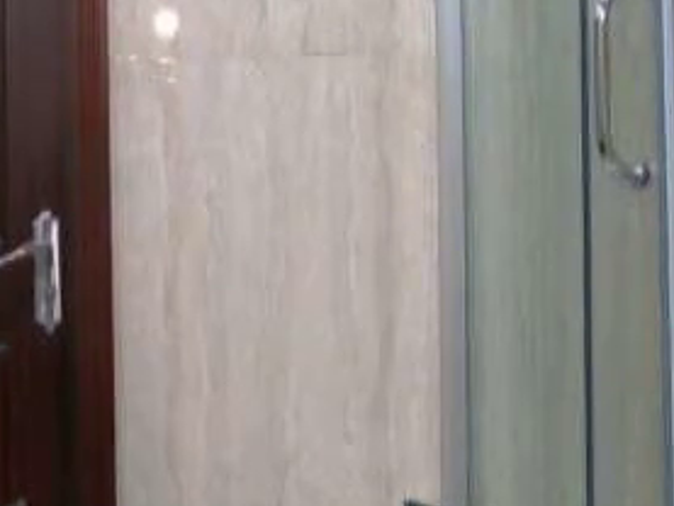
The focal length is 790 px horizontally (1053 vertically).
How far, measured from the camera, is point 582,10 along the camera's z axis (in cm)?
91.6

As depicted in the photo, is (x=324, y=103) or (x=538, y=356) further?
(x=324, y=103)

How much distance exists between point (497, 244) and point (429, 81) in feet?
0.713

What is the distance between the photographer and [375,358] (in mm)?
1262

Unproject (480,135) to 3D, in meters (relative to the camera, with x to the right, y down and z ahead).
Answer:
(0.206, -0.132, 1.246)

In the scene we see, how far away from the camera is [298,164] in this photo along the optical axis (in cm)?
124.0

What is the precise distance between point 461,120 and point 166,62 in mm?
451

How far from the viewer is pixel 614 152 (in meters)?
0.869

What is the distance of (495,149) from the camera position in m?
1.242

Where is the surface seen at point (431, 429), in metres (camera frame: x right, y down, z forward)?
(0.140, 0.205, 1.275)

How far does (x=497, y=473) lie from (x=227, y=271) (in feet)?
1.462

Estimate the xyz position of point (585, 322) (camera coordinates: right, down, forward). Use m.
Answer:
(0.257, 0.056, 0.910)

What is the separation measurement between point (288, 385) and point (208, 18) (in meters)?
0.446

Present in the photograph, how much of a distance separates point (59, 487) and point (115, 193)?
0.393m

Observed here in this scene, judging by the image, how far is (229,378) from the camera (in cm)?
122.0

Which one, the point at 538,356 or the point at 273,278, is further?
the point at 273,278

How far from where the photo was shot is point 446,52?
1.260 metres

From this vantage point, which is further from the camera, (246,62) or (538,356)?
(246,62)

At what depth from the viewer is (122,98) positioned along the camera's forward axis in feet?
3.894

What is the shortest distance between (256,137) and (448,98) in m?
0.294

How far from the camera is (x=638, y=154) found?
0.851m
